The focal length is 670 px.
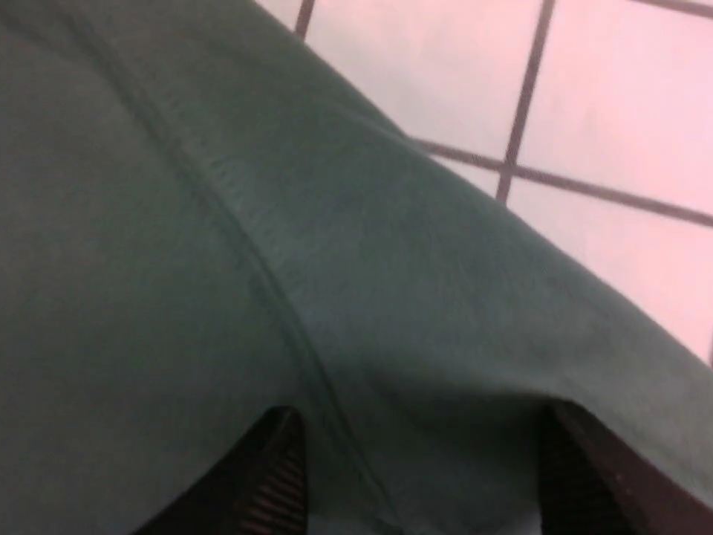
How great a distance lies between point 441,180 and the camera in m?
0.124

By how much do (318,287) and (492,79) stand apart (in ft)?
0.179

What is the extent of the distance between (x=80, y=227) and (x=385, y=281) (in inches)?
2.33

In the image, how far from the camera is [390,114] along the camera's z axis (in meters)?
0.135

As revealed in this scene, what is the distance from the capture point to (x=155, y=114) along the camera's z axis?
130 mm

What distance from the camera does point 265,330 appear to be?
12.4 cm

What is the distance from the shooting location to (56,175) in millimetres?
133

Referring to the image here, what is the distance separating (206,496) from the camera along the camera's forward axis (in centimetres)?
8.6

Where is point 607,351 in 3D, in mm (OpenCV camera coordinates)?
(45, 15, 117)

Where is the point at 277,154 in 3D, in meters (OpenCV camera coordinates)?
(-0.014, -0.021, 0.125)

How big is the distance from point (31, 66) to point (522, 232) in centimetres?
9.9

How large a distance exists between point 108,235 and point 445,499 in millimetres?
79

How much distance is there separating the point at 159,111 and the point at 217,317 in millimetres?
40

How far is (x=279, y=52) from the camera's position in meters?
0.131

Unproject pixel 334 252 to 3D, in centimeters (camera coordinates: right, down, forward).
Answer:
(-0.4, -0.3, 12.1)

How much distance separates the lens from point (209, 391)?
4.99 inches

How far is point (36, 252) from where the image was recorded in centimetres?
13.2

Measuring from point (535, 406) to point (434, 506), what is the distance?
0.085 ft
